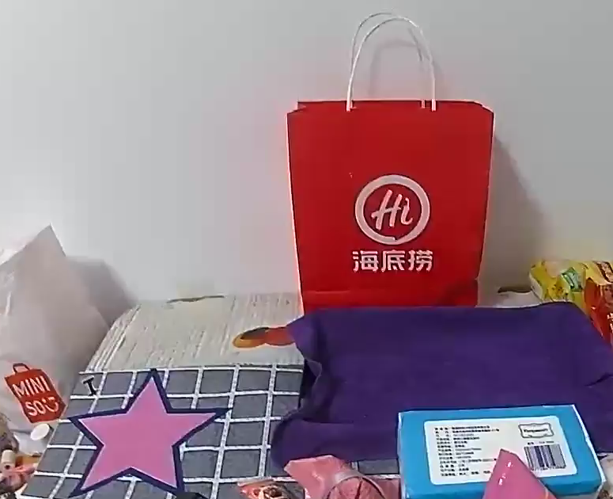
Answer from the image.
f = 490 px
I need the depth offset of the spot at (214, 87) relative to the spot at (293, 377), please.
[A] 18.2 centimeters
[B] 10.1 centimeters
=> B
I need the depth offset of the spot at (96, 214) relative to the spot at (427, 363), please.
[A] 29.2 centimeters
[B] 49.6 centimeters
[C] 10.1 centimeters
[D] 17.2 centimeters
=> D
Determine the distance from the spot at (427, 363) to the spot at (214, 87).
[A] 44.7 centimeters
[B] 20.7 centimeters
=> A
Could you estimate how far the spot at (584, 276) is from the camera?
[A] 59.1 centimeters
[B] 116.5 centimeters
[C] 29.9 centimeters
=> A
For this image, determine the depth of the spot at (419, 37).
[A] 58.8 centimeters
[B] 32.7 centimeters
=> A
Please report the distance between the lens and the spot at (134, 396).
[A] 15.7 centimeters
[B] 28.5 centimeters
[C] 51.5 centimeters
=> C
